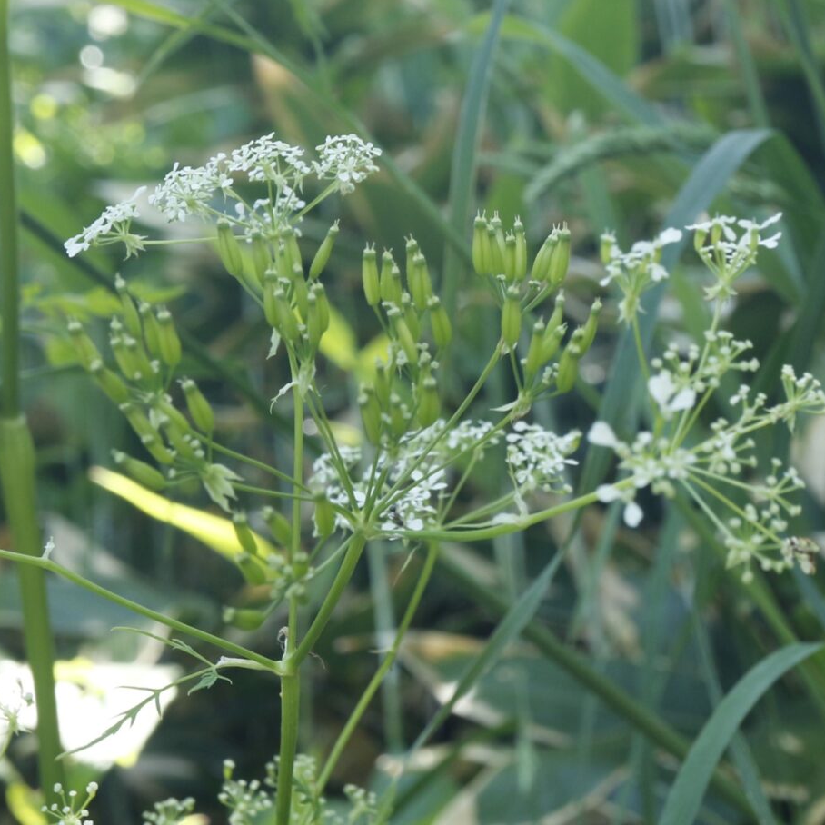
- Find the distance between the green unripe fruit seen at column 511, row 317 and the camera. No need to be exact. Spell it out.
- One hundred ninety-nine millimetres
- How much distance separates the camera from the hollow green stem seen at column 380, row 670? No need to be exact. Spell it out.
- Two hundred thirteen millimetres
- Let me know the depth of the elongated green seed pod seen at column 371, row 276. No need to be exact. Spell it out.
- Two hundred five millimetres
